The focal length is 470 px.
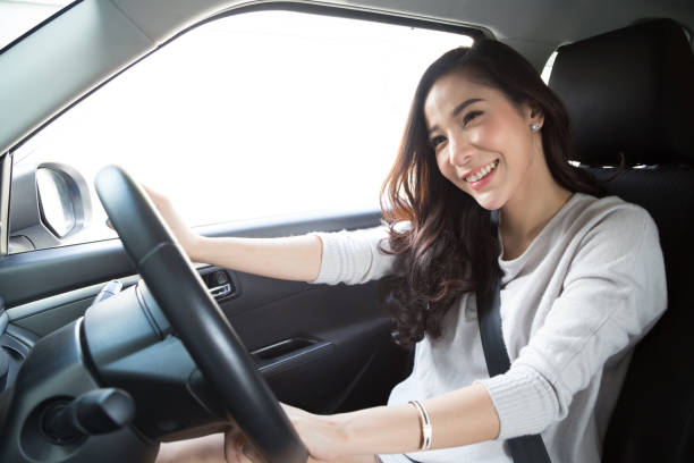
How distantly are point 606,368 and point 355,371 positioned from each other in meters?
0.78

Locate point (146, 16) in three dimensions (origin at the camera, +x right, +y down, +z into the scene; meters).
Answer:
(-0.45, -0.48, 1.06)

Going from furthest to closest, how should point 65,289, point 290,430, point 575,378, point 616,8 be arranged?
1. point 616,8
2. point 65,289
3. point 575,378
4. point 290,430

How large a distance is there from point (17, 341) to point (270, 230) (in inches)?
29.4

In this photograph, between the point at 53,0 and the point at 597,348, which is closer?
the point at 597,348

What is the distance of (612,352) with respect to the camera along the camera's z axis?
0.87m

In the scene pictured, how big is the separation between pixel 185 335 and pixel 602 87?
1153mm

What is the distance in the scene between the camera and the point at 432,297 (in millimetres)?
1217

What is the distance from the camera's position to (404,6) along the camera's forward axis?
54.5 inches

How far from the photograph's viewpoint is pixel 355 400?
61.4 inches

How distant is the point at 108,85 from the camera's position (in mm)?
1101

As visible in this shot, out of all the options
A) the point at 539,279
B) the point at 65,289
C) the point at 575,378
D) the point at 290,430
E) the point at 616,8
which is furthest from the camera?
the point at 616,8

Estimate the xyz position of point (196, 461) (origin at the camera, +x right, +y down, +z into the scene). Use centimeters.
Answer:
(-31, 47, 97)

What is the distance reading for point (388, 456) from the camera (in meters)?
1.15

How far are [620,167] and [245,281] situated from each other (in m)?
1.08

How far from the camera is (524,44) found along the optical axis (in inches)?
62.4

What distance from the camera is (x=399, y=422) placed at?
79cm

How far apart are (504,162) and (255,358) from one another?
2.99 ft

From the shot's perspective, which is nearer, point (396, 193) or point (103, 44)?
point (103, 44)

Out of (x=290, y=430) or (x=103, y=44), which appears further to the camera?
(x=103, y=44)

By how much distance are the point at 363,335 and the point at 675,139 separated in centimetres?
103

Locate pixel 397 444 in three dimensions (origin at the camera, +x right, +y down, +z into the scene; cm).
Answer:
(8, 35, 79)

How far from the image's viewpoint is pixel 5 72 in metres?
0.97
